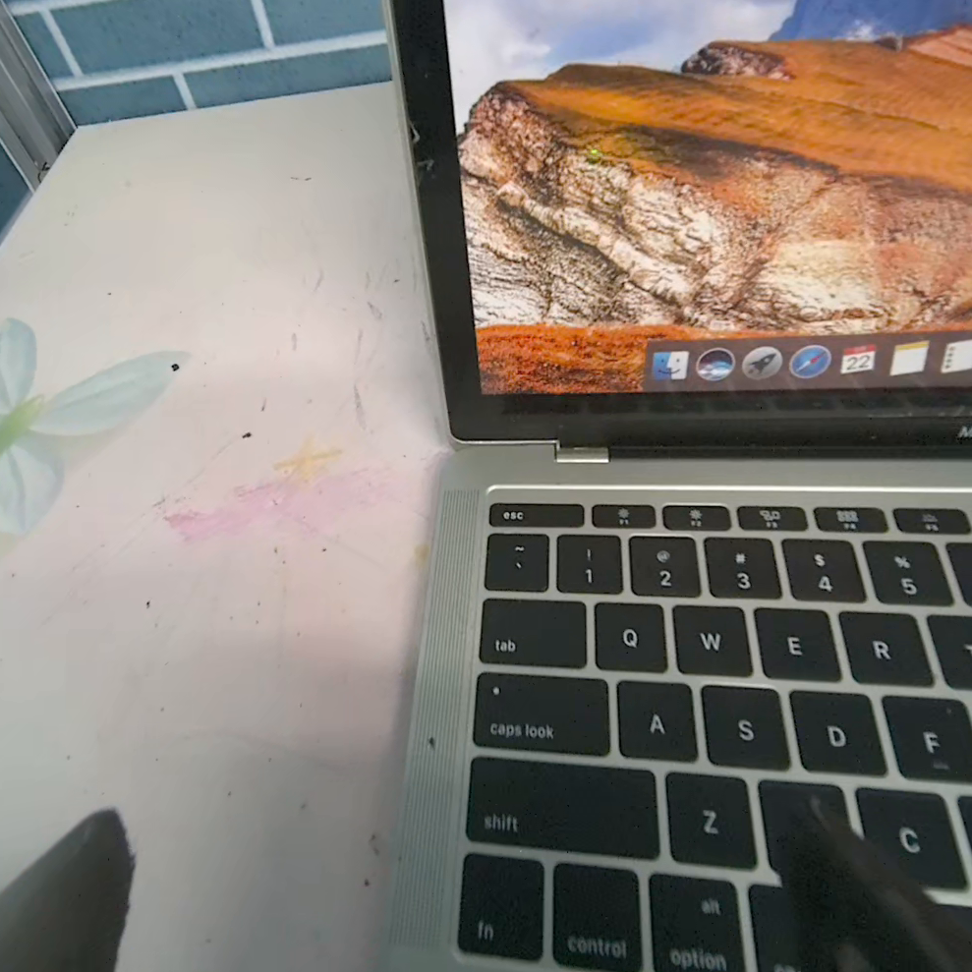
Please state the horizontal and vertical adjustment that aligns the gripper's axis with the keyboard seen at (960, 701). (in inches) right by 4, down by 1
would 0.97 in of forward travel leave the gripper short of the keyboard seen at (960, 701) Yep
